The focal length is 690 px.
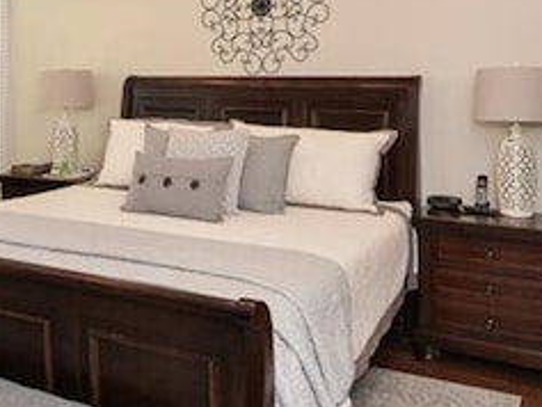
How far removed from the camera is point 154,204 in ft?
11.1

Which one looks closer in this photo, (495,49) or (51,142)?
(495,49)

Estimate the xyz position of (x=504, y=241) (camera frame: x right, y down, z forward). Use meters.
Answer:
(1.12, 0.16, 3.59)

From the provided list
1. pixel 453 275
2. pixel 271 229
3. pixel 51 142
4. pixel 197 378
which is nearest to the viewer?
pixel 197 378

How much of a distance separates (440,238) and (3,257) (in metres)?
2.21

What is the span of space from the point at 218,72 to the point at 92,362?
2672 millimetres

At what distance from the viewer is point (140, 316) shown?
2195 millimetres

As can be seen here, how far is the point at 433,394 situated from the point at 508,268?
0.72m

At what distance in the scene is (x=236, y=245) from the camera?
278 cm

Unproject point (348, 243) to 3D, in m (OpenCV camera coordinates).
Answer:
(0.31, 0.15, 2.99)

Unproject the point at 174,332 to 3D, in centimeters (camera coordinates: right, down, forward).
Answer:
(-30, 38, 216)

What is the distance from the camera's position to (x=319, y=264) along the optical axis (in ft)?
8.55

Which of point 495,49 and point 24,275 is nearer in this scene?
point 24,275

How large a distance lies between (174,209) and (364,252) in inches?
36.7

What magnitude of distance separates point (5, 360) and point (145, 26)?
293cm

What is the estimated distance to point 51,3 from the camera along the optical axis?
508 centimetres

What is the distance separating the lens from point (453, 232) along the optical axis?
12.1 ft

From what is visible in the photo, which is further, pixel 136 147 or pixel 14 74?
pixel 14 74

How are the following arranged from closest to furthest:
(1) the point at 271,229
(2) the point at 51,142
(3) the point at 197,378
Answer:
(3) the point at 197,378 → (1) the point at 271,229 → (2) the point at 51,142

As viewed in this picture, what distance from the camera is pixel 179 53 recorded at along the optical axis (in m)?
4.69

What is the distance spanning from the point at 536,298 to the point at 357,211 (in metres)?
0.92

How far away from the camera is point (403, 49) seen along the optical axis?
4095 millimetres

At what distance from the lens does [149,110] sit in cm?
467
